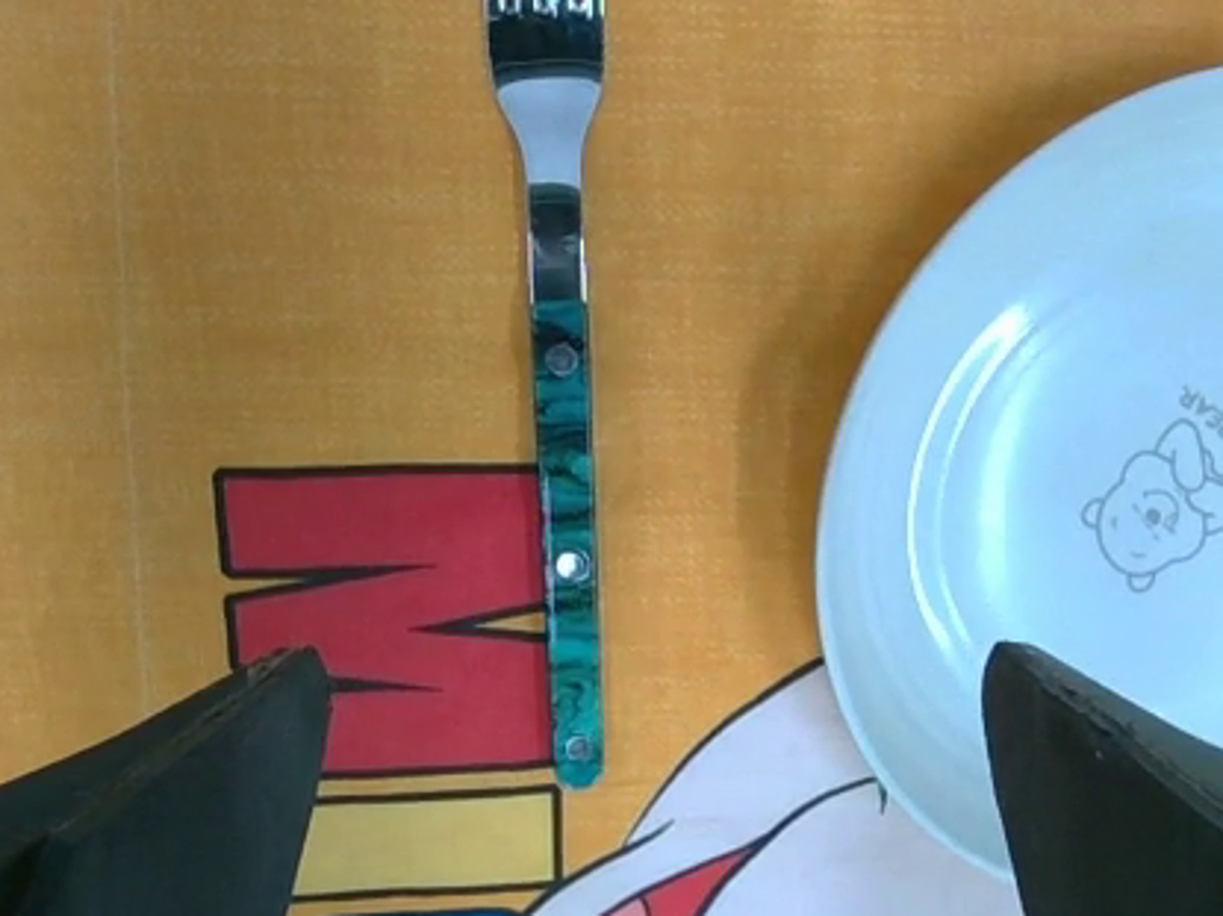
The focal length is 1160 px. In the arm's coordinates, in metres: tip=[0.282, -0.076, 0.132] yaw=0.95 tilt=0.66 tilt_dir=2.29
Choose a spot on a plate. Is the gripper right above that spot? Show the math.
Plate: pixel (1218, 463)
Where the gripper would land: (569, 503)
Offset right in the image ≈ 0.160 m
Offset up in the image ≈ 0.003 m
Image right, in the arm's axes = (cos(yaw), sin(yaw)) = (cos(0.95), sin(0.95)) = (0.582, 0.813)
Image up, in the arm's axes = (-sin(yaw), cos(yaw)) = (-0.813, 0.582)
Move = offset right * image right + offset up * image up = 0.160 * (0.582, 0.813) + 0.003 * (-0.813, 0.582) = (0.091, 0.132) m
Goal = tip + move = (0.282, -0.076) + (0.091, 0.132) = (0.373, 0.056) m
Length of the move = sqrt(0.091^2 + 0.132^2) = 0.160 m
Lined up (within 0.02 m)? 0.160 >= 0.02, so no
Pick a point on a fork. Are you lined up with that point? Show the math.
Fork: pixel (558, 378)
Where the gripper would land: (569, 503)
Offset right in the image ≈ -0.002 m
Offset up in the image ≈ 0.028 m
Image right, in the arm's axes = (cos(yaw), sin(yaw)) = (cos(0.95), sin(0.95)) = (0.582, 0.813)
Image up, in the arm's axes = (-sin(yaw), cos(yaw)) = (-0.813, 0.582)
Move = offset right * image right + offset up * image up = -0.002 * (0.582, 0.813) + 0.028 * (-0.813, 0.582) = (-0.024, 0.015) m
Goal = tip + move = (0.282, -0.076) + (-0.024, 0.015) = (0.258, -0.061) m
Length of the move = sqrt((-0.024)^2 + 0.015^2) = 0.028 m
Lined up (within 0.02 m)? 0.028 >= 0.02, so no
